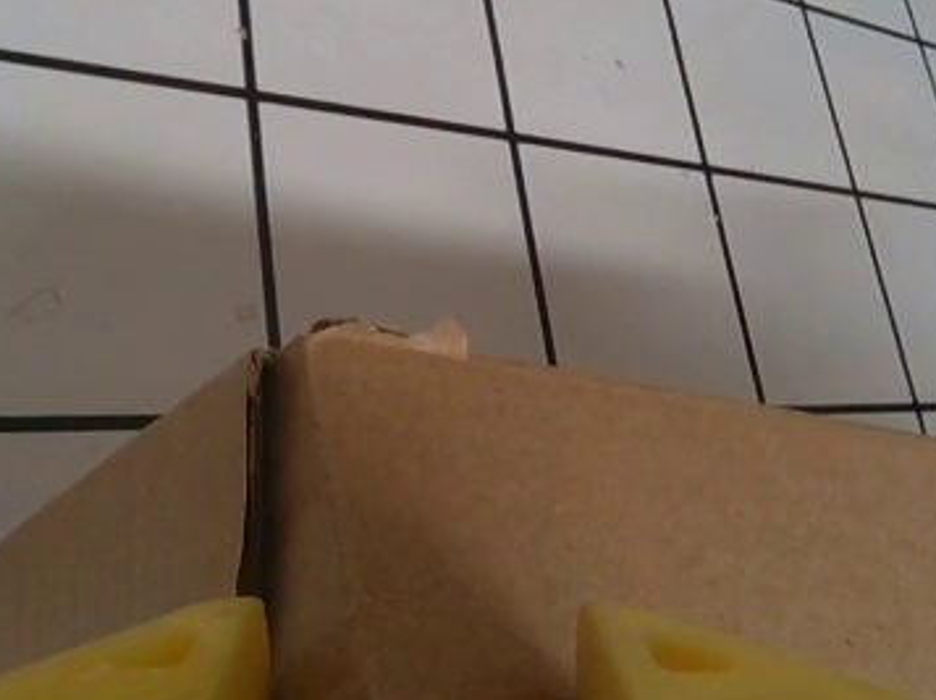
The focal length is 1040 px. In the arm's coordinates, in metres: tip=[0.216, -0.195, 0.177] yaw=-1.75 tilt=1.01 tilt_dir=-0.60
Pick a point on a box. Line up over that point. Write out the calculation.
Box: pixel (423, 504)
Where the gripper would land: (419, 653)
Error right in the image ≈ 0.002 m
Error up in the image ≈ 0.014 m
Image right, in the arm's axes = (cos(yaw), sin(yaw)) = (cos(-1.75), sin(-1.75)) = (-0.178, -0.984)
Image up, in the arm's axes = (-sin(yaw), cos(yaw)) = (0.984, -0.178)
Move = error right · image right + error up · image up = 0.002 · (-0.178, -0.984) + 0.014 · (0.984, -0.178) = (0.013, -0.004) m
New position = tip + move = (0.216, -0.195) + (0.013, -0.004) = (0.229, -0.199) m
Length of the move = √(0.013² + (-0.004)²) = 0.014 m
Lined up already (within 0.02 m)? 0.014 < 0.02, so yes
